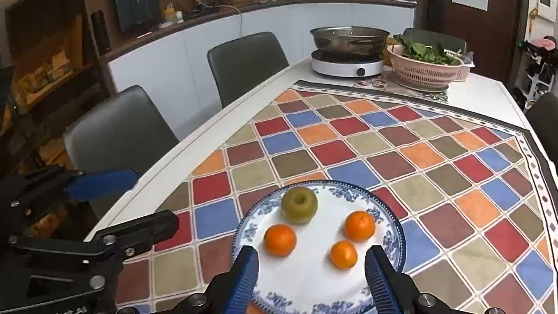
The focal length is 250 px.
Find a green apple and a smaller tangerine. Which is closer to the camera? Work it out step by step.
Green apple: at (300, 204), depth ≈ 31.6 cm
Smaller tangerine: at (344, 254), depth ≈ 27.4 cm
Compare the depths: 27.4 < 31.6
Answer: smaller tangerine
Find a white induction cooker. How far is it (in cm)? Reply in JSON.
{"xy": [347, 65], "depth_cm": 69.2}
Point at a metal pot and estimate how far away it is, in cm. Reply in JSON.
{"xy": [350, 39], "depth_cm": 63.3}
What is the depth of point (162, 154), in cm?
78.3
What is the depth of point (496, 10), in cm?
131.6
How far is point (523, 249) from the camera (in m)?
0.272
